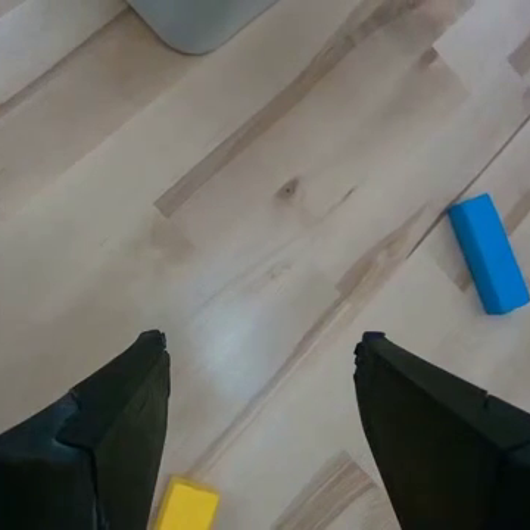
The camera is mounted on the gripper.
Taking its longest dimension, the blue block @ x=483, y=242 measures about 2.9 in.
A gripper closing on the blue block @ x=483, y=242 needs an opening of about 1.1 in.
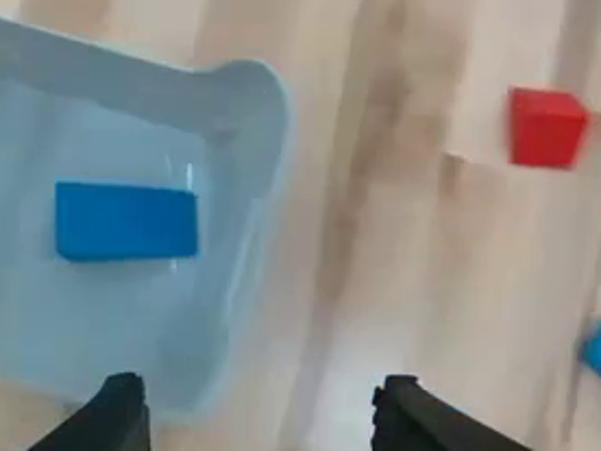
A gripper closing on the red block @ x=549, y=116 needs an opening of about 1.4 in.
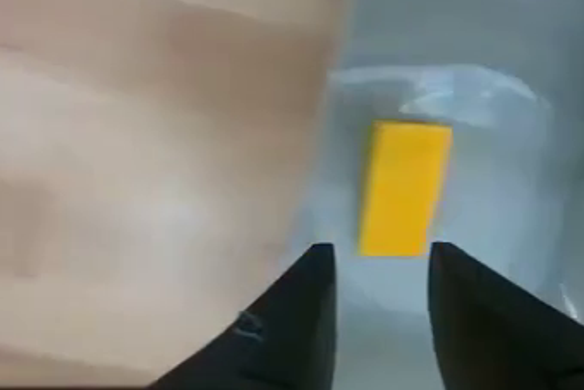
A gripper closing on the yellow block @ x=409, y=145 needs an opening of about 1.2 in.
